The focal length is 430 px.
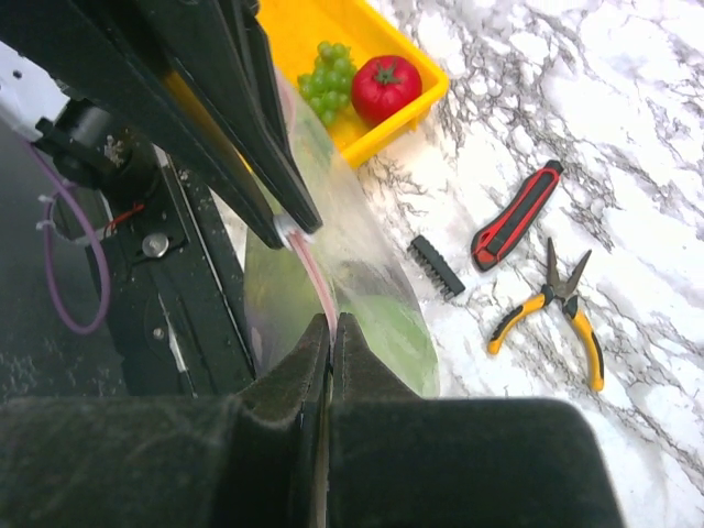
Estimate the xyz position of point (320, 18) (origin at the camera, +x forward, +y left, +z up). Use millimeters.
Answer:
(583, 47, 338)

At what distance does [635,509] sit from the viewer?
15.61 inches

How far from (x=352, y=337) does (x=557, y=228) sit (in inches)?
17.17

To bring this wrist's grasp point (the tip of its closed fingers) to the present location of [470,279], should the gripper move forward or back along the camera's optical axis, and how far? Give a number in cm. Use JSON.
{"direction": "forward", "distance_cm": 32.0}

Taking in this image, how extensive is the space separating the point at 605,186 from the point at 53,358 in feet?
2.115

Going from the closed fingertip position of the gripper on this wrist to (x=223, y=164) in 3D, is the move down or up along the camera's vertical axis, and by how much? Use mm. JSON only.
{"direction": "up", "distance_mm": 50}

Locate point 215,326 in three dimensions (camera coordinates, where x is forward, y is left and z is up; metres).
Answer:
(0.465, 0.151, -0.064)

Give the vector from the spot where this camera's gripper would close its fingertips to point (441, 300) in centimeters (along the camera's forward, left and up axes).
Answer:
(31.4, -9.9, -1.7)

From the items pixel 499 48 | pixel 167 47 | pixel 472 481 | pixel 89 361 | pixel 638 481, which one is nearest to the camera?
pixel 472 481

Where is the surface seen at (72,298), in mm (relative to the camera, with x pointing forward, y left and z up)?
(476, 315, -36)

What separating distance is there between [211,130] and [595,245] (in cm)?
46.9

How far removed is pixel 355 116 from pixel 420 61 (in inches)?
3.85

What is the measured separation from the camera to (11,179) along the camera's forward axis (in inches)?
20.65

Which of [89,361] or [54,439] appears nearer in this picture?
[54,439]

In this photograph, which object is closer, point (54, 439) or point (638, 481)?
point (54, 439)

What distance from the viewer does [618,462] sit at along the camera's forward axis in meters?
0.409

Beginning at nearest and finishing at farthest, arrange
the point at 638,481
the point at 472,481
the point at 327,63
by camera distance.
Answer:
1. the point at 472,481
2. the point at 638,481
3. the point at 327,63

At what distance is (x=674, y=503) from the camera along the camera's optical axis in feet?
1.303

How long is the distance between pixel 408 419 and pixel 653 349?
0.513 meters

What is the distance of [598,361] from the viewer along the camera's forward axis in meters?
0.423

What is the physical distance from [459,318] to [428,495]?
0.442 metres

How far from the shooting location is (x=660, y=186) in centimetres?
49.6

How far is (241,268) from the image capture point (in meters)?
0.487

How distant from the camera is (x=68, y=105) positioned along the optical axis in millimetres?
374

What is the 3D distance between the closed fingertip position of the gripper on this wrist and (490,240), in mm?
353

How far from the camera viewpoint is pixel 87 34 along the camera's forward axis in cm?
9.8

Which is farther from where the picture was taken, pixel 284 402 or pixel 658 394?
pixel 658 394
